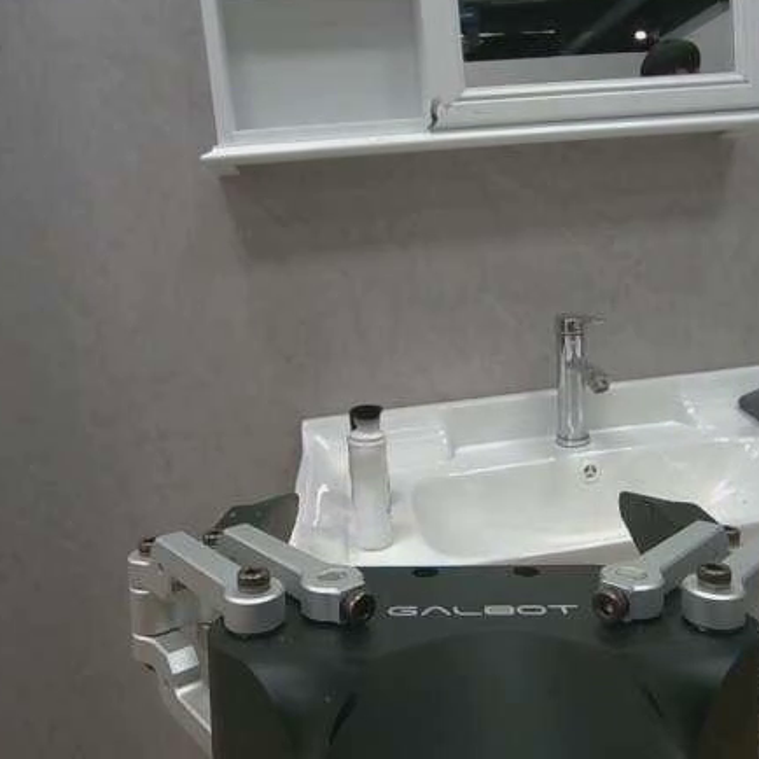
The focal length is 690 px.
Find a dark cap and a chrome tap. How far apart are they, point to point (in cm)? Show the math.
Dark cap: at (366, 413), depth ≈ 68.4 cm
Chrome tap: at (572, 378), depth ≈ 97.6 cm
Difference across the image ≈ 27.0 cm
Depth difference = 97.6 - 68.4 = 29.2 cm
Total distance = √(difference across the image² + depth difference²) = √(27.0² + 29.2²) = 39.8 cm
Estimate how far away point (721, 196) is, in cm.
106.3
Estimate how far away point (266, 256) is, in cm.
98.4
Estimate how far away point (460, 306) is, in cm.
102.9
